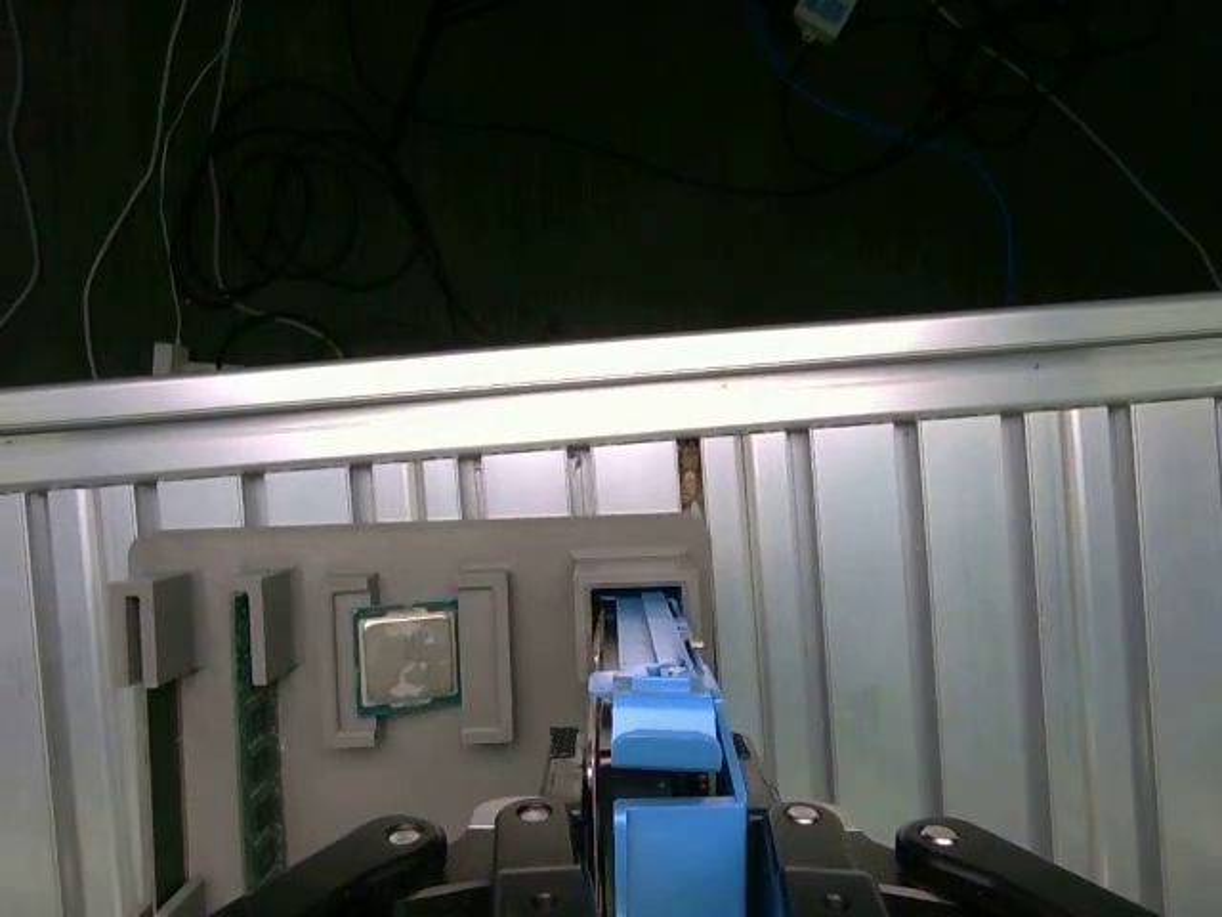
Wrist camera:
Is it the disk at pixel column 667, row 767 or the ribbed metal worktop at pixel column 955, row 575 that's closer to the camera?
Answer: the disk
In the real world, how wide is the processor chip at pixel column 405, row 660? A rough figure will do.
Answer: ~3 centimetres
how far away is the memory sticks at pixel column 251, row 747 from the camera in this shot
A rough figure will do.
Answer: ~25 centimetres
